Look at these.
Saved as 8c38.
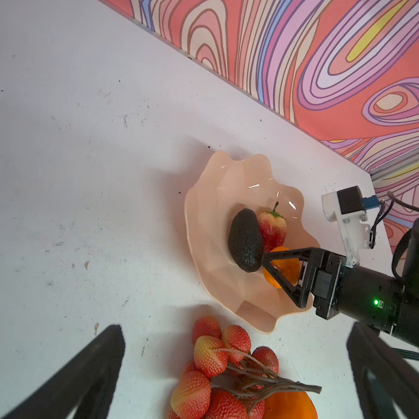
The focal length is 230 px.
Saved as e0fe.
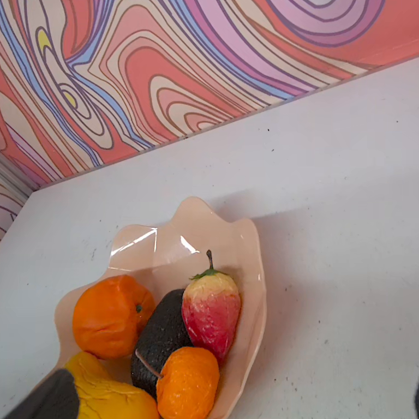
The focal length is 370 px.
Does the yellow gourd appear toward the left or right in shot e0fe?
left
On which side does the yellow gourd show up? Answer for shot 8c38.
right
